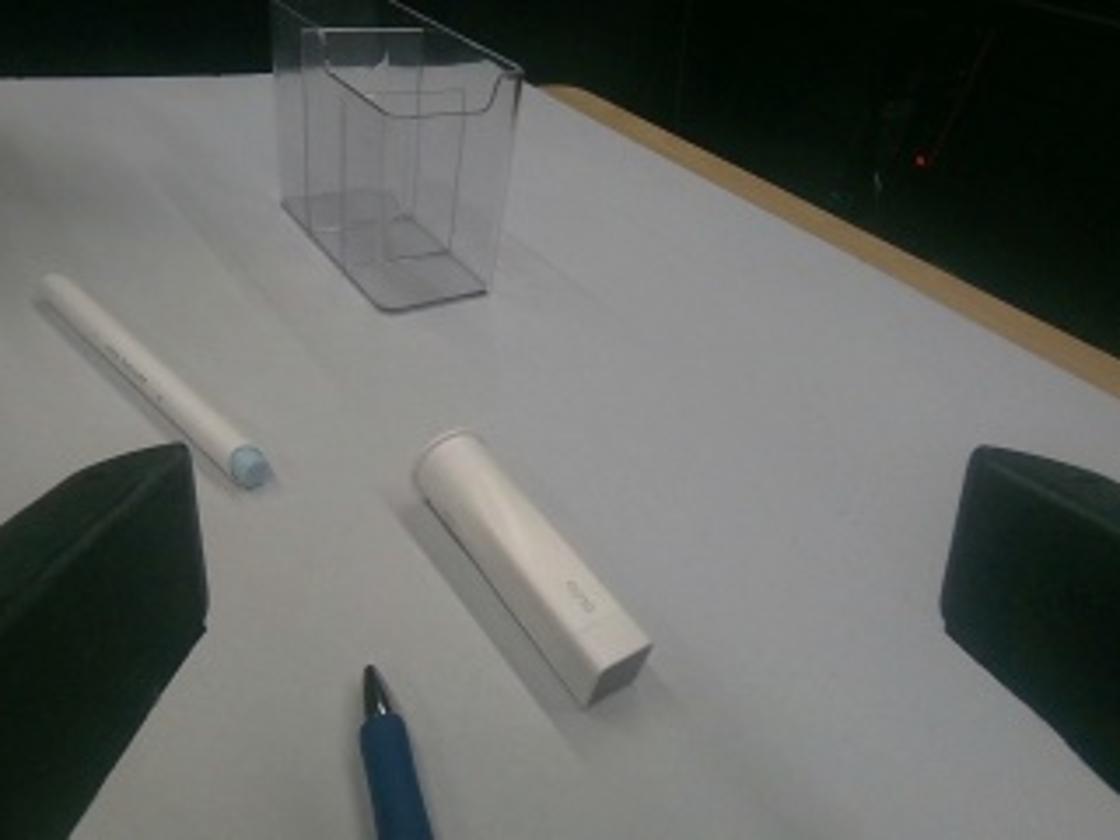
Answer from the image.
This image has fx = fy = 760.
Question: Let me know the length of the short white block. (Unit: m)
Answer: around 0.089 metres

Question: distance from camera to the blue pen, in m?
Answer: Estimated at 0.168 metres.

Question: How wide does the short white block measure, in m?
Answer: It's about 0.023 metres across.

Question: Which of the white marker and the short white block is at the greater distance from the camera?
Answer: The white marker.

Question: Estimate the distance that separates the short white block at [533, 568] and the white marker at [152, 376]. (Unit: m)
Answer: Around 0.152 metres.

